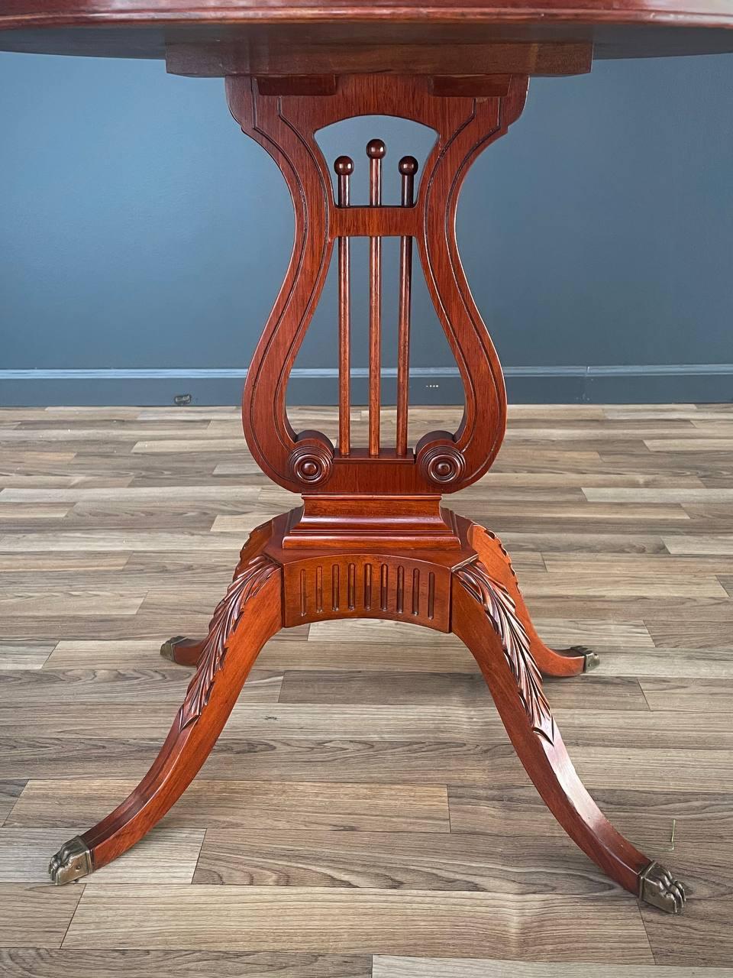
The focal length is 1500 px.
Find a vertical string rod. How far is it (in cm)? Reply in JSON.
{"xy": [376, 297], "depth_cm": 130.2}
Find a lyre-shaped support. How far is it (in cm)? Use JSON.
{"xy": [376, 224], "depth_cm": 126.5}
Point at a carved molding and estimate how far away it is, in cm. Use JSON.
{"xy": [512, 643], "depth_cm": 129.7}
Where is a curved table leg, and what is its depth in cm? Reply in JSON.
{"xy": [192, 716], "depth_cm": 129.7}
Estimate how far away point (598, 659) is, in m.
1.595
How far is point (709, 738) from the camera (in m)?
1.460
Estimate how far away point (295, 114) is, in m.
1.241
